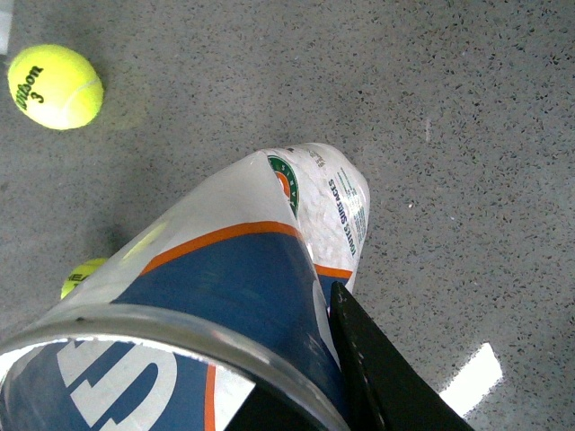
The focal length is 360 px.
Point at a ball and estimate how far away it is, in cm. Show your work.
Position in the image: (57, 89)
Edge pixels: (55, 45), (55, 128)
Size in pixels = 128 - 45 = 83 px
True size ~ 6.9 cm
Depth = focal length * true size / size in pixels = 360 * 6.9 / 83 = 29.9 cm
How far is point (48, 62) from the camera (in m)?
0.292
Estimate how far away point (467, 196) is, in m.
0.258
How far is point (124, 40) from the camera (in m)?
0.327
